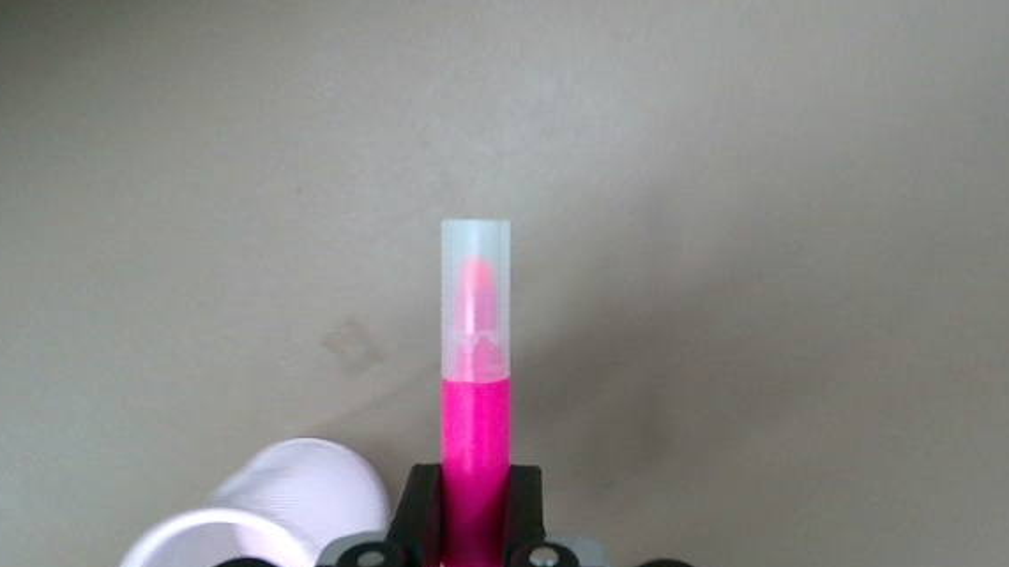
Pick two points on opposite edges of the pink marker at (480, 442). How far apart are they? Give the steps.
Physical size ≈ 1.5 cm
Edge pixels: (443, 442), (510, 442)
Apparent size = 510 - 443 = 67 px
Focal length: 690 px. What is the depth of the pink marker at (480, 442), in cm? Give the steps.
Depth = focal length * physical size / apparent size = 690 * 1.5 / 67 = 15.4 cm
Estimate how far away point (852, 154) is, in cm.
34.2
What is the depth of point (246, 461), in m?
0.366
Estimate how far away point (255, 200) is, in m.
0.355
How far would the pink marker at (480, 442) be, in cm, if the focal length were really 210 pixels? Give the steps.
Depth = focal length * physical size / apparent size = 210 * 1.5 / 67 = 4.7 cm
